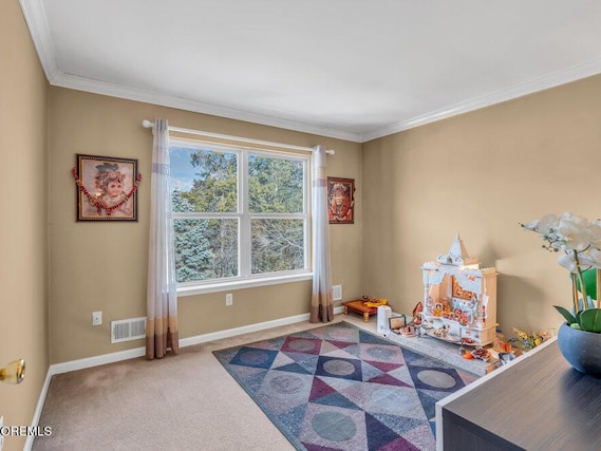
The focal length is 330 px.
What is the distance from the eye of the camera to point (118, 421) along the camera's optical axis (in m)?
2.05

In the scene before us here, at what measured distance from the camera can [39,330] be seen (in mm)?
2173

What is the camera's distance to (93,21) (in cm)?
198

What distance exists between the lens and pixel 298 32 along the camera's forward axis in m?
2.15

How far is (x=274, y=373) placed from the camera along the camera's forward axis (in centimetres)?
274

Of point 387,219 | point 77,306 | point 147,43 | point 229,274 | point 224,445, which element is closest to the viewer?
point 224,445

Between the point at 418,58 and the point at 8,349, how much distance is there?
3082 mm

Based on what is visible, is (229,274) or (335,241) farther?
(335,241)

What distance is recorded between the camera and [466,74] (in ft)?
9.23

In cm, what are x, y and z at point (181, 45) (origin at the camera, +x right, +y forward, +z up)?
(-84, 227, 126)

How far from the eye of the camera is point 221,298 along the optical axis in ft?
11.5

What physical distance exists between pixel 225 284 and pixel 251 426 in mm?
1667

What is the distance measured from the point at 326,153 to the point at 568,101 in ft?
7.71

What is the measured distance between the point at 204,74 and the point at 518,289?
133 inches

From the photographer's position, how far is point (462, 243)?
331 cm

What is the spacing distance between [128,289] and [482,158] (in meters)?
3.65

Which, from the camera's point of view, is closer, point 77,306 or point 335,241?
point 77,306

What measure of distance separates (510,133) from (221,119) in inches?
112

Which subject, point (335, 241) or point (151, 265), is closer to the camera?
point (151, 265)

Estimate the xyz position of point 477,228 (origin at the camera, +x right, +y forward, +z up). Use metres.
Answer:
(1.79, 3.42, -0.03)

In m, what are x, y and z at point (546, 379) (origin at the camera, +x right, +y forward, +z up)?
(0.75, 1.04, -0.47)

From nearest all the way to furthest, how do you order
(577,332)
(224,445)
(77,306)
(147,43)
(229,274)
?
(577,332), (224,445), (147,43), (77,306), (229,274)

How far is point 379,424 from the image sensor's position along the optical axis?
2.09 meters
